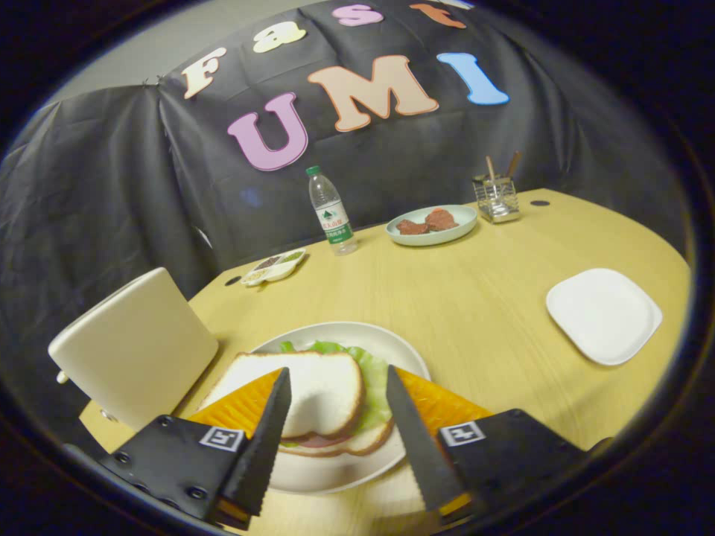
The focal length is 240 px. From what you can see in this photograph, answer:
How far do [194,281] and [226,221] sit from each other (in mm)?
316

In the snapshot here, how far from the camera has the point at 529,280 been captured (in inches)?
11.38

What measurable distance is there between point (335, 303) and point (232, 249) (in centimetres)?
76.0

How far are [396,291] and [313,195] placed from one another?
32.9 cm

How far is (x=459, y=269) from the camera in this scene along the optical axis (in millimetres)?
382

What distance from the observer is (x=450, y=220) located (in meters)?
0.539

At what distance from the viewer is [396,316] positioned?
0.311 m

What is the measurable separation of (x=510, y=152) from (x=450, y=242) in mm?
536

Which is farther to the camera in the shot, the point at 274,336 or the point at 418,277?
the point at 418,277

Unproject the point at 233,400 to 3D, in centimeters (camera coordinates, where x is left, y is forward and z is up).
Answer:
(6.0, 9.1, -7.4)

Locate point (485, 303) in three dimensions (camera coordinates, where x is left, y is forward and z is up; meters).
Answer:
(-0.165, 0.280, -0.050)

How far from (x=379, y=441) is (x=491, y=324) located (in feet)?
0.620

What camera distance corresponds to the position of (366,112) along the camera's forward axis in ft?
2.177

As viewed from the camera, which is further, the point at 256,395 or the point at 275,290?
the point at 275,290

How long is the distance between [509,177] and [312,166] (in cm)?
63.8

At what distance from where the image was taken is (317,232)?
0.910m

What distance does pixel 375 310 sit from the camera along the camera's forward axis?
0.339 metres

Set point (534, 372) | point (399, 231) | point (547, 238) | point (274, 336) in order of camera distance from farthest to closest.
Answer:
point (399, 231) > point (547, 238) > point (274, 336) > point (534, 372)

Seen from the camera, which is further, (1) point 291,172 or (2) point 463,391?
(1) point 291,172

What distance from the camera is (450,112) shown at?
2.033 feet

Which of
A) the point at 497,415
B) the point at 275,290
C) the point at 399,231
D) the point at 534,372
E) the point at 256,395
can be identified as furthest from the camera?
the point at 399,231

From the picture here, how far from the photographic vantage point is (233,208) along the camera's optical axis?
0.879 metres

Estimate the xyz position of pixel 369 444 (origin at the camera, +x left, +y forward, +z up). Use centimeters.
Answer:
(-1.1, 12.2, -13.5)
